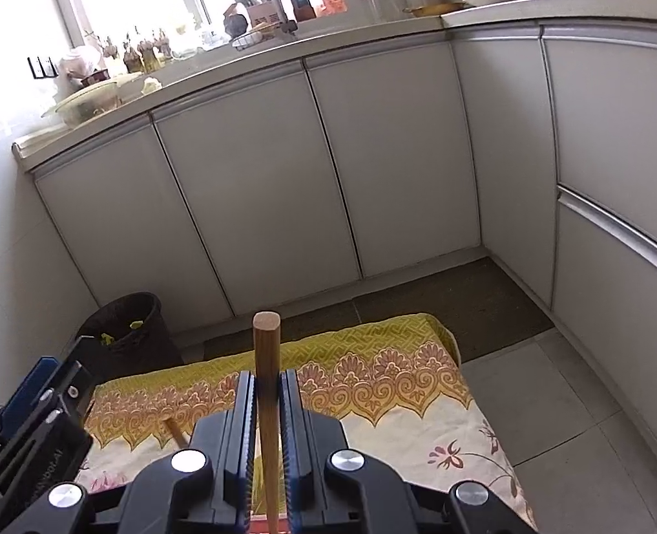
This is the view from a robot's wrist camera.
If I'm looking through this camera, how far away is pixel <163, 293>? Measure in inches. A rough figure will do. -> around 43 in
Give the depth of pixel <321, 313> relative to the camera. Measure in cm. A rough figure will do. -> around 122 cm
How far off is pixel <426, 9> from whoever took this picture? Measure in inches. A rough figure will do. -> around 45 in
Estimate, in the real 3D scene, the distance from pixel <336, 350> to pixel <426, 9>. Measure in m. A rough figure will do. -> around 1.20 m
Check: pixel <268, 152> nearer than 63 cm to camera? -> no
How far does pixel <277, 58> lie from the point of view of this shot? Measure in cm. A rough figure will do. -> around 86 cm
